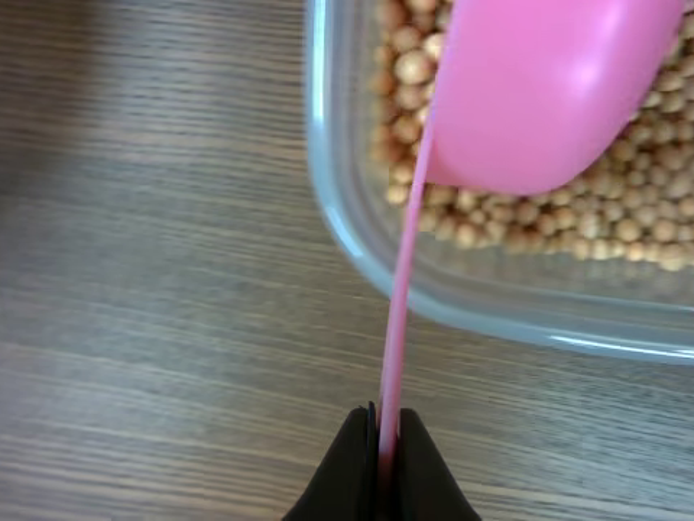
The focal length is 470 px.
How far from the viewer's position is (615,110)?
10.6 cm

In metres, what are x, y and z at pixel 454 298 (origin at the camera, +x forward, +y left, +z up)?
(0.100, -0.023, -0.008)

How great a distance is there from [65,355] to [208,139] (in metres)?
0.113

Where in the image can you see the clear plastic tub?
(359,253)

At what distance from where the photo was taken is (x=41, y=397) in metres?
0.214

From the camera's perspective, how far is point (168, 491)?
0.717 feet

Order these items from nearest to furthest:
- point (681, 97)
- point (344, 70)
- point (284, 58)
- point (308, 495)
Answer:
point (308, 495)
point (344, 70)
point (681, 97)
point (284, 58)

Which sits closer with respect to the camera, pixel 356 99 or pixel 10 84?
pixel 356 99

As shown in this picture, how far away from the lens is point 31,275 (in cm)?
19.8

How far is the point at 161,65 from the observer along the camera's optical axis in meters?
0.167

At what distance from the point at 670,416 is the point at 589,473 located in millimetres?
40

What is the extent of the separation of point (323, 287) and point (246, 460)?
8.9 cm

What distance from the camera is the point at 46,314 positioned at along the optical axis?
0.202m

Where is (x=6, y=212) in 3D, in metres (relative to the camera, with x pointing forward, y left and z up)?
(0.191, 0.131, 0.019)

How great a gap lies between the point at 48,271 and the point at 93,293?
20 mm

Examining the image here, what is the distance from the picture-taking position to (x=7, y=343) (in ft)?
0.683

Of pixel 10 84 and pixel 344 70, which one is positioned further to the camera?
pixel 10 84

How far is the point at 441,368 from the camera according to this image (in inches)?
7.16
